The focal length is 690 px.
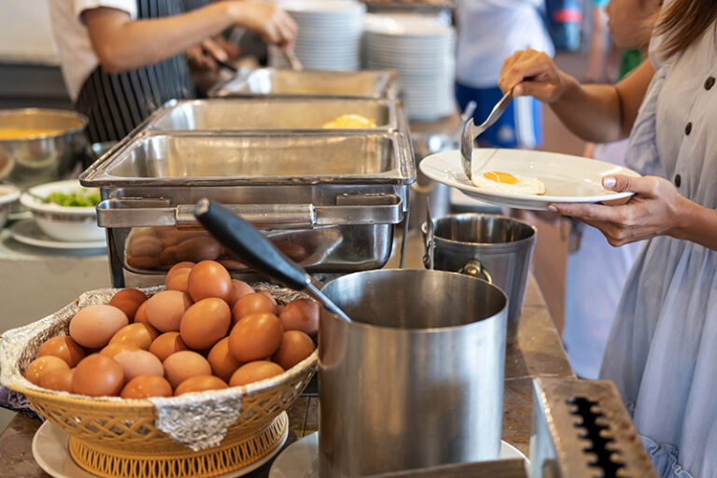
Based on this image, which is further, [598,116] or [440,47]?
[440,47]

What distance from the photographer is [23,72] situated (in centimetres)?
318

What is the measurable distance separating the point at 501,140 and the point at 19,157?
299cm

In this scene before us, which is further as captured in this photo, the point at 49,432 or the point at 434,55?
the point at 434,55

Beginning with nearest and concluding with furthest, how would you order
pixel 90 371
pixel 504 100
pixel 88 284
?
pixel 90 371
pixel 504 100
pixel 88 284

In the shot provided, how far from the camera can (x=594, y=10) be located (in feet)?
24.3

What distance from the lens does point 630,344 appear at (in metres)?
1.23

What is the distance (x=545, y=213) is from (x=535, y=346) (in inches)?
68.7

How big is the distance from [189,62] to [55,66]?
1.23m

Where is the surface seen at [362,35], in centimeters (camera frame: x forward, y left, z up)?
(272, -2, 80)

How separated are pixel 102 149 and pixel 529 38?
9.26ft

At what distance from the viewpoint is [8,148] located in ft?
5.19

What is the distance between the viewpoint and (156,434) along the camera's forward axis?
649mm

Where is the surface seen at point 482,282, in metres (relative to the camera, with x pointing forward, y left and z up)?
(0.68, -0.12, -0.04)

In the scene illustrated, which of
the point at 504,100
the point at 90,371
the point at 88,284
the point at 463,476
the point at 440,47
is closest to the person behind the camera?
the point at 463,476

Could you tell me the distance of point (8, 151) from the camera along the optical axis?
1.59 metres

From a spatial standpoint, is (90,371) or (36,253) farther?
(36,253)

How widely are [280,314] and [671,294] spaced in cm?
67

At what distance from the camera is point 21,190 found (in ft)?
5.05

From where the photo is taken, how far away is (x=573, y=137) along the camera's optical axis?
7.04ft

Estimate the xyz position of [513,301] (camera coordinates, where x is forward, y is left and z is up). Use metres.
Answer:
(1.05, -0.24, -0.09)

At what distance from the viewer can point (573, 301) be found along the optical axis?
210 cm

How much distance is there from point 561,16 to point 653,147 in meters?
6.05
